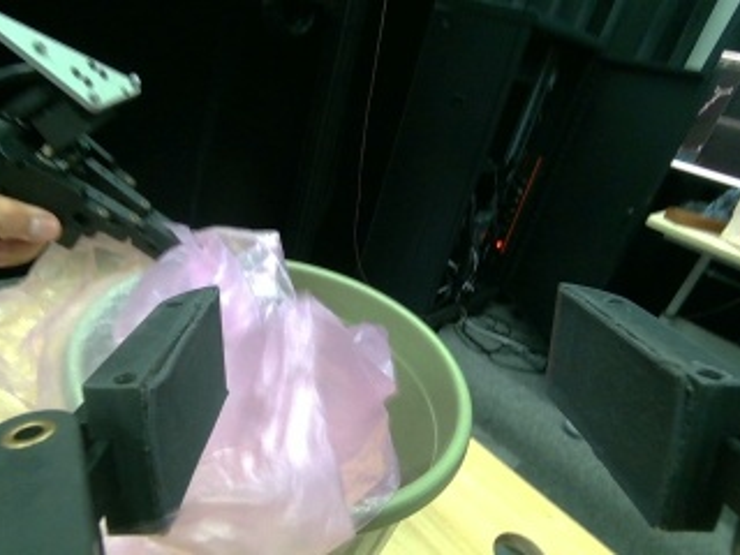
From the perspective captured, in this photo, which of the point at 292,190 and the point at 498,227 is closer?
the point at 292,190

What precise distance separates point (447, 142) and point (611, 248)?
618mm

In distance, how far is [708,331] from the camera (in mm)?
1757

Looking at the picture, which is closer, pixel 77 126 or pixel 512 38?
pixel 77 126

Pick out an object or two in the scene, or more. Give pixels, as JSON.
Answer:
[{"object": "bag", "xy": [292, 382]}]

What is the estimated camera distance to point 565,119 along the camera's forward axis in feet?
6.299

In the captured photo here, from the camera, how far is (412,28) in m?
1.566

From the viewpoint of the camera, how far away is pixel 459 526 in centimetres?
45.1

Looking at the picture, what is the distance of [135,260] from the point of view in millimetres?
334

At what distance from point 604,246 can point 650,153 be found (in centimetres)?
30.5

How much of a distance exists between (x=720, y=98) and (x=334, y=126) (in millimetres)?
1161

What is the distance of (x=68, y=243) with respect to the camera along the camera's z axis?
305 mm

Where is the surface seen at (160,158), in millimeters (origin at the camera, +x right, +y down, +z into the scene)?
(-571, -324, 1336)

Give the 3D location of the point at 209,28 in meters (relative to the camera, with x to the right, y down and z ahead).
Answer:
(-0.415, -0.641, 1.268)

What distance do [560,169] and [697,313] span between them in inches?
26.96

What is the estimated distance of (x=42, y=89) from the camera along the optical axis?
0.270m

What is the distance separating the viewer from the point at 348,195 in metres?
1.720

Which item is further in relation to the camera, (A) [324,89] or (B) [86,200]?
(A) [324,89]
